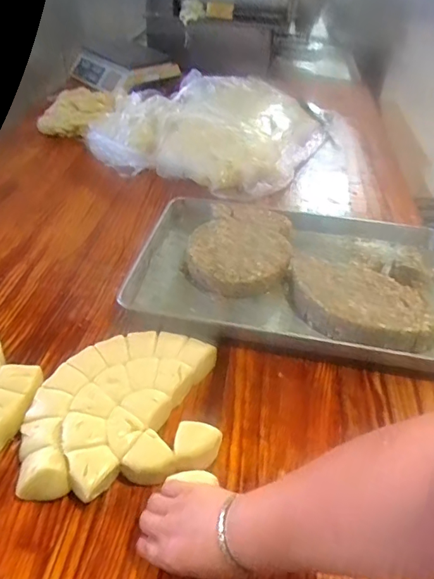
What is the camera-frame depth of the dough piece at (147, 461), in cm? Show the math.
Edges: (164, 441), (130, 482)
Physical size parallel to the image plane ≈ 6.7 cm
Apparent size = √((164 - 130)² + (482 - 441)²) = 53 px
Focal length ≈ 460 px
Depth = focal length × physical size / apparent size = 460 × 6.7 / 53 = 58.2 cm
